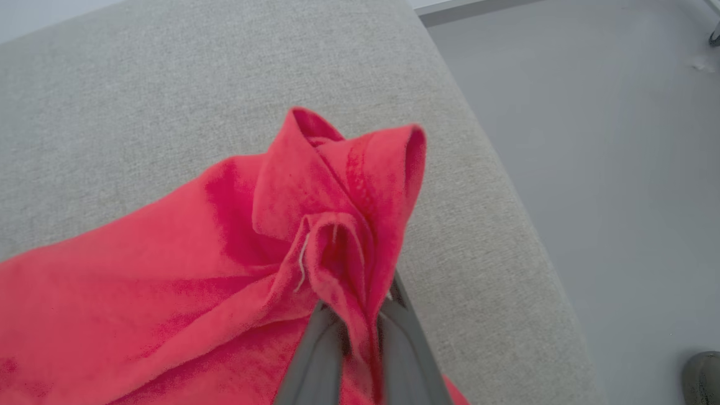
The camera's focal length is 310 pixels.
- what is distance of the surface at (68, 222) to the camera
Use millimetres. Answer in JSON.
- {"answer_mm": 180}
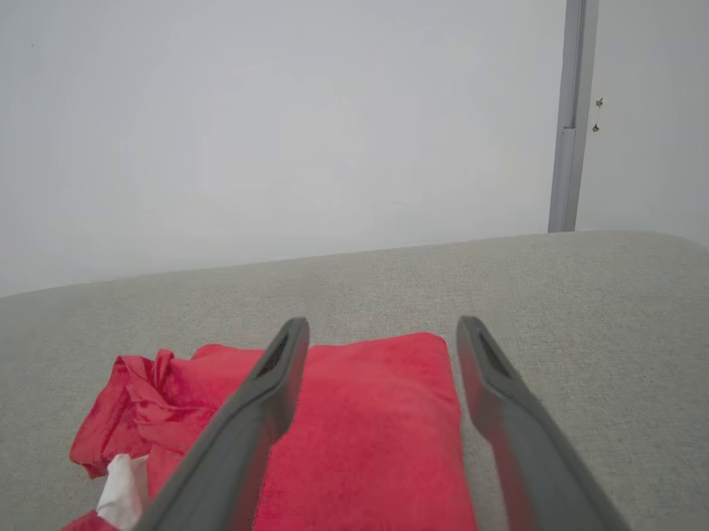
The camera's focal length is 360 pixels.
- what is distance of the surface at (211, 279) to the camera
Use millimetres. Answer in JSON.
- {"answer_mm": 467}
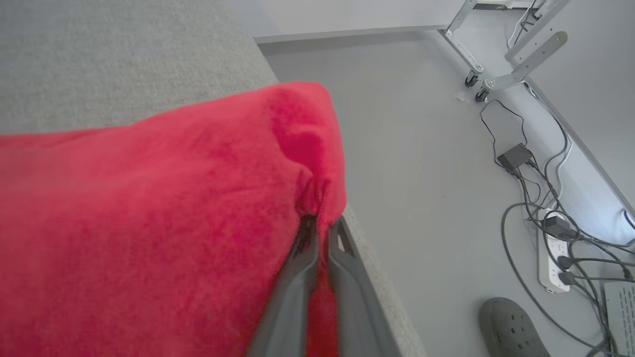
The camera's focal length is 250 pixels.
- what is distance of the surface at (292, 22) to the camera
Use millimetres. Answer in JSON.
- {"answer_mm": 530}
